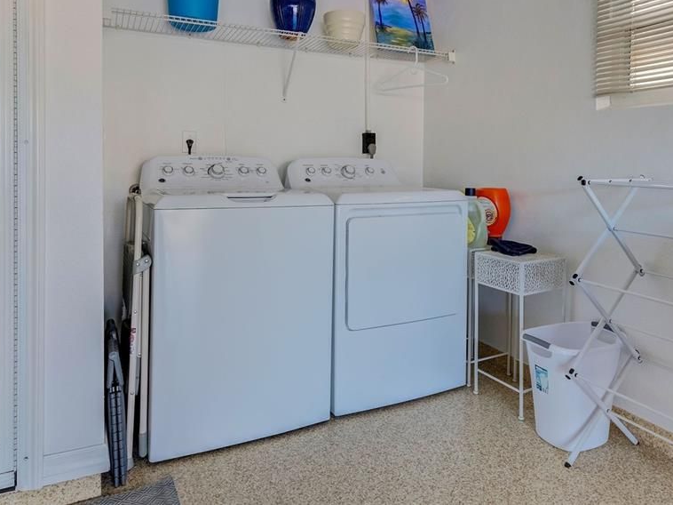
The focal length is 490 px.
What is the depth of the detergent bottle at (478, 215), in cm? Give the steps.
Opposite edges: (471, 189), (472, 248)
Real size ≈ 28.9 cm
Apparent size = √((472 − 471)² + (248 − 189)²) = 59 px
Distance from the camera = focal length × real size ÷ apparent size = 490 × 28.9 ÷ 59 = 240.0 cm
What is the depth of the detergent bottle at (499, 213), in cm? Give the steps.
Opposite edges: (484, 187), (500, 237)
Real size ≈ 26.7 cm
Apparent size = √((500 − 484)² + (237 − 187)²) = 52 px
Distance from the camera = focal length × real size ÷ apparent size = 490 × 26.7 ÷ 52 = 251.6 cm
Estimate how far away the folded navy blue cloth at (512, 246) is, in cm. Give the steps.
Opposite edges: (487, 242), (536, 253)
Real size ≈ 22.8 cm
Apparent size = √((536 − 487)² + (253 − 242)²) = 50 px
Distance from the camera = focal length × real size ÷ apparent size = 490 × 22.8 ÷ 50 = 223.4 cm
